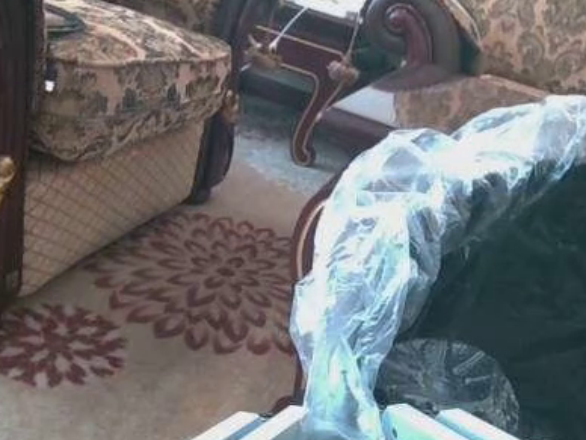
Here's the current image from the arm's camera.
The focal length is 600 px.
am i right that the spot at pixel [135, 236] is further from camera than the spot at pixel [567, 46]
Format: JSON
=> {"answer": false}
the depth at the spot at pixel [393, 61], in m? A rough figure will do. Format: JSON
=> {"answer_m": 1.8}
What's the length of the vector from the spot at pixel [135, 236] to the spot at pixel [281, 319], in m? A rough figure will do. Format: JSON
=> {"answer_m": 0.4}
which is nearer, the spot at pixel [130, 37] or the spot at pixel [281, 319]
Format: JSON
=> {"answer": "spot at pixel [130, 37]"}
The spot at pixel [2, 114] is how far from the camera, in m? A rough figure will do. Format: JSON
=> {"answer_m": 0.8}
What is the depth value of the spot at pixel [118, 256], in m? A rough figure will do. Format: JSON
=> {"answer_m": 1.3}
